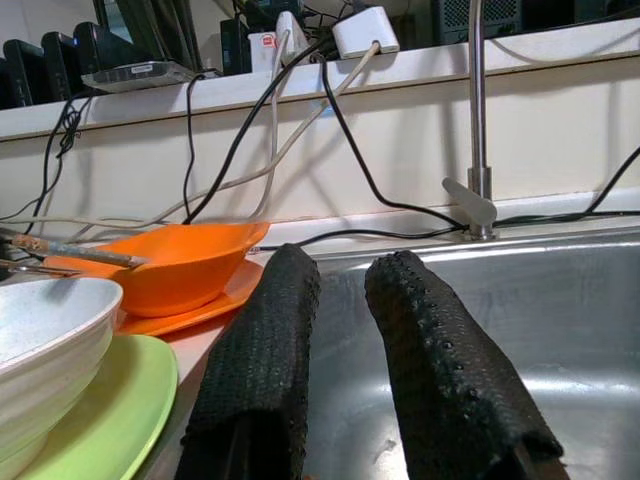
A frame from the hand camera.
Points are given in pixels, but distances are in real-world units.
how far the spot at [551, 75] from the spot at [447, 330]
Round it. Use a full sentence. Answer: Taking depth into account, the spot at [551, 75] and the spot at [447, 330] are 56 cm apart.
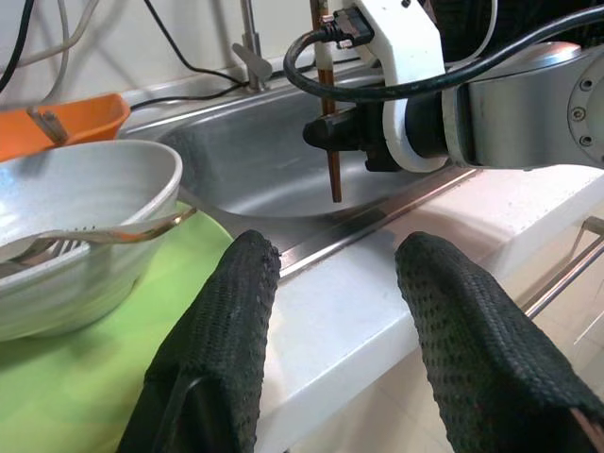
how far the spot at [104, 319] from the spot at [589, 233]
Round it. Use a full sentence. Answer: Taking depth into account, the spot at [104, 319] and the spot at [589, 233] are 48 cm apart.
